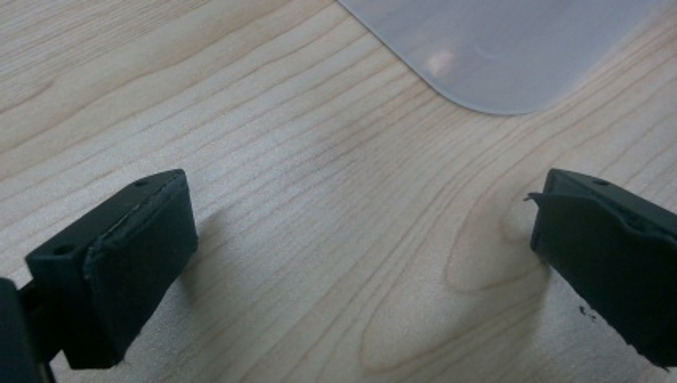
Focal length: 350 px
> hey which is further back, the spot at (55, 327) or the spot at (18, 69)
the spot at (18, 69)
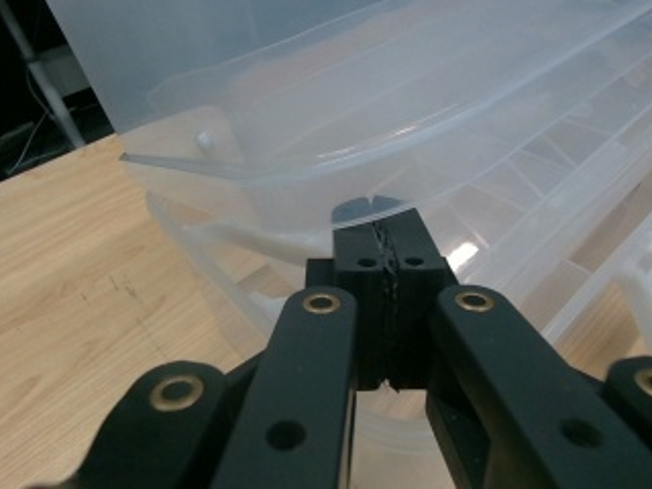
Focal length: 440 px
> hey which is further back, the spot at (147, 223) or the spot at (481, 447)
the spot at (147, 223)
